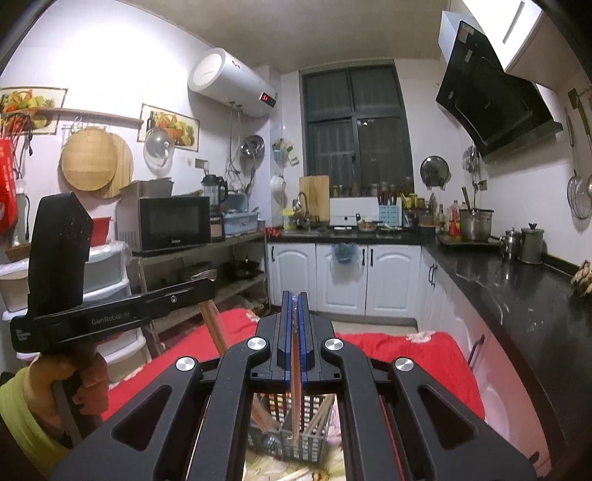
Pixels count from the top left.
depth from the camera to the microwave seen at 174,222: 1027 mm
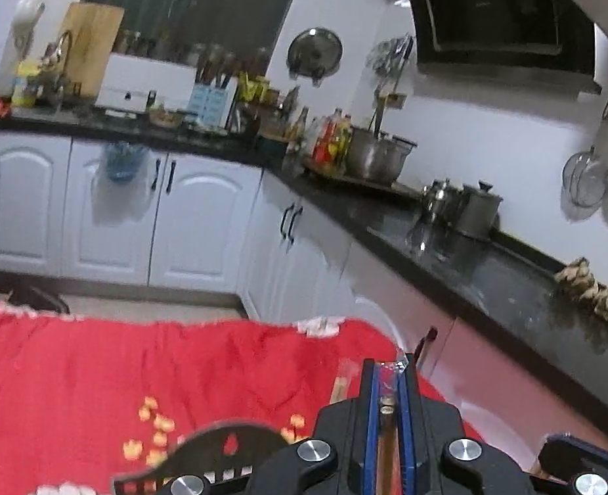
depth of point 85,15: 1600 mm
